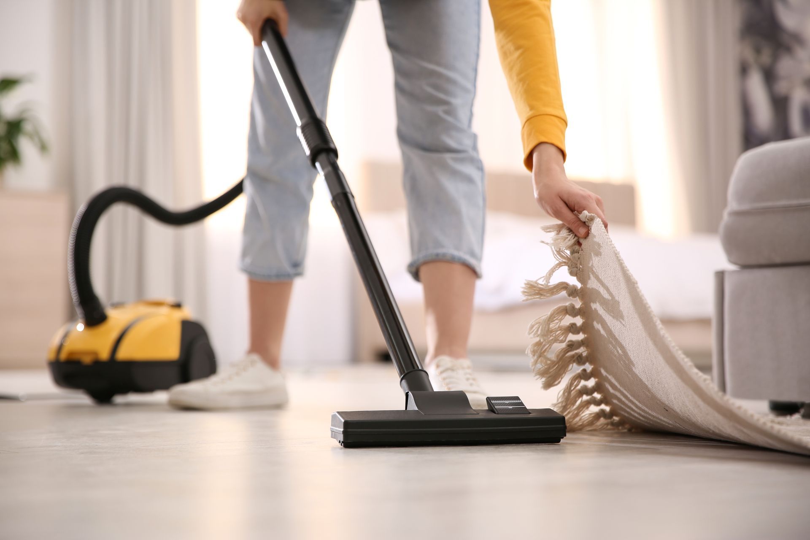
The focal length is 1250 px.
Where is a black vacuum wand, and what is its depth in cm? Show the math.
Position in the image: (401, 347)
Edges: (262, 30), (463, 441)
Size in the image = √((463 - 262)² + (441 - 30)²) = 458 px
True size ≈ 58.1 cm
Distance from the camera = focal length × true size / size in the image = 1250 × 58.1 / 458 = 158.6 cm
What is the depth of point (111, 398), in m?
2.495
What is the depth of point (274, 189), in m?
2.291
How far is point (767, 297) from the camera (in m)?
2.074
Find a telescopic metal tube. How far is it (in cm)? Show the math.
Position in the image: (346, 211)
Edges: (268, 20), (420, 390)
Size in the image = √((420 - 268)² + (390 - 20)²) = 400 px
True size ≈ 56.3 cm
Distance from the camera = focal length × true size / size in the image = 1250 × 56.3 / 400 = 175.9 cm
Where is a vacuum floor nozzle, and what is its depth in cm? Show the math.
Position in the image: (448, 424)
Edges: (331, 427), (565, 422)
Size in the image = √((565 - 331)² + (427 - 422)²) = 234 px
True size ≈ 28.8 cm
Distance from the camera = focal length × true size / size in the image = 1250 × 28.8 / 234 = 153.8 cm
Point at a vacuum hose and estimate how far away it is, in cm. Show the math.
Position in the image: (90, 222)
Edges: (69, 274), (242, 179)
Size in the image = √((242 - 69)² + (274 - 179)²) = 197 px
True size ≈ 39.2 cm
Distance from the camera = focal length × true size / size in the image = 1250 × 39.2 / 197 = 248.7 cm
